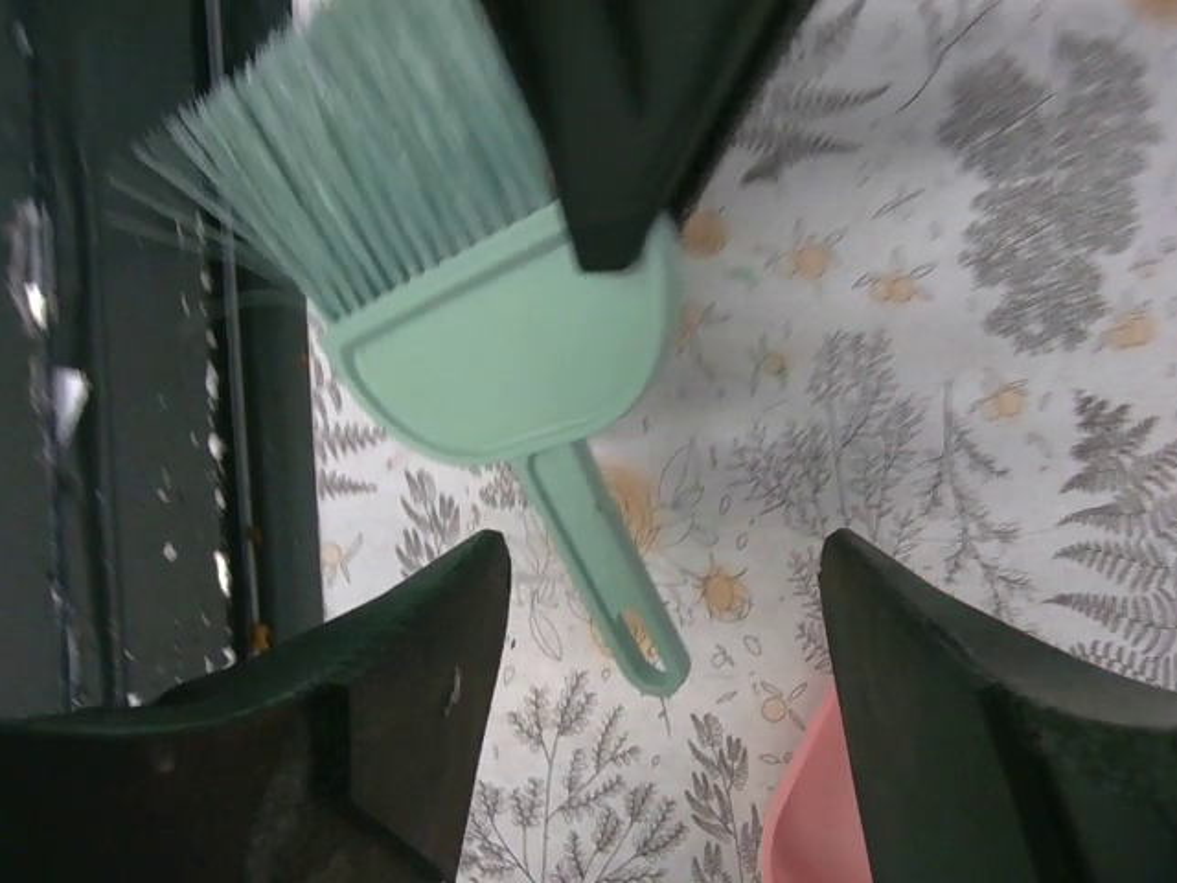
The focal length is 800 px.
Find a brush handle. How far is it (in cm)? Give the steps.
Location: (565, 488)
Edge pixels: (548, 451), (666, 695)
Apparent size = sqrt((666 - 548)^2 + (695 - 451)^2) = 271 px
Physical size: about 7.6 cm
Depth = focal length * physical size / apparent size = 800 * 7.6 / 271 = 22.4 cm
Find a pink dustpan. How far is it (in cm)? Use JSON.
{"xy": [813, 841], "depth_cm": 30.0}
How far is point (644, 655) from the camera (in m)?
0.223
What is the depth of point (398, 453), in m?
0.304
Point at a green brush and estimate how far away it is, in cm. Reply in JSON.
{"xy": [359, 148], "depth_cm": 19.1}
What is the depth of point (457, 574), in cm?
11.8
